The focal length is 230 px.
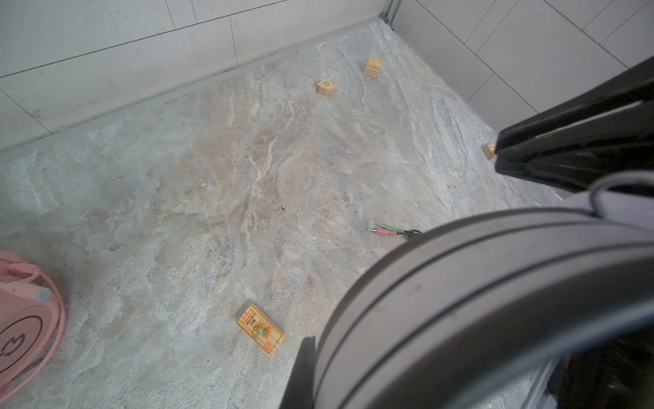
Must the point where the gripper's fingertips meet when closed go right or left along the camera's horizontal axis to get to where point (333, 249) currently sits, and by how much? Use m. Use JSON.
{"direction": "right", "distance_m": 0.029}

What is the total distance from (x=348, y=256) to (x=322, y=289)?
63 mm

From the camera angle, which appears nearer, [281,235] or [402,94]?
[281,235]

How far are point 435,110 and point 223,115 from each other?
459 millimetres

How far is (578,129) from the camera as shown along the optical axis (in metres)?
0.107

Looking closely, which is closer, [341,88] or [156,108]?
[156,108]

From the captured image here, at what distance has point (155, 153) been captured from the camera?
0.366 metres

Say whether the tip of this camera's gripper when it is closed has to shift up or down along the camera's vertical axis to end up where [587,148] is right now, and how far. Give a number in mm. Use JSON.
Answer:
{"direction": "up", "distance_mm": 82}

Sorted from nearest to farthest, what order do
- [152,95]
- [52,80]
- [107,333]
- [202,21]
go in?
[107,333] < [52,80] < [202,21] < [152,95]

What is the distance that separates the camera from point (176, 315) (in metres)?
0.296

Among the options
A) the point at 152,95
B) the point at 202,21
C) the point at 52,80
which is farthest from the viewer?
the point at 152,95

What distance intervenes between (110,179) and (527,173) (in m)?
0.474

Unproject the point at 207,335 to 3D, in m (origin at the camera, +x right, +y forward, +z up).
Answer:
(-0.140, 0.294, -0.141)

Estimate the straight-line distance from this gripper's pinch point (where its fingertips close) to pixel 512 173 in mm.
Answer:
141

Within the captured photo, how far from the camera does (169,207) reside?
0.341 metres

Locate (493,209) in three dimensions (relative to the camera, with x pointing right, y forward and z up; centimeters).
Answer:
(35.2, 45.1, 1.6)

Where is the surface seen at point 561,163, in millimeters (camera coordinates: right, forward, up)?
(126, 117, 26)

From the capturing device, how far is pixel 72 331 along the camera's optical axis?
271 mm

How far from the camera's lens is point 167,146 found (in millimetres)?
374

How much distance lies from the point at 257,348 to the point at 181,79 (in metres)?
0.459

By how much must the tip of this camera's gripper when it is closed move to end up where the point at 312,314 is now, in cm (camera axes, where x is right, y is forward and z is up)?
(-0.5, 23.1, -7.8)

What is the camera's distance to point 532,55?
1.560 feet

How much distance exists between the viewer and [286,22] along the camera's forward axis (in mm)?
485

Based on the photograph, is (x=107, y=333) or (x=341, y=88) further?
(x=341, y=88)

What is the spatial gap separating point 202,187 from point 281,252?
0.157 m

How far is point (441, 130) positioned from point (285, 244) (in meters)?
0.420

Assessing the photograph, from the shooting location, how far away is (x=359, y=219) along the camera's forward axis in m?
0.390
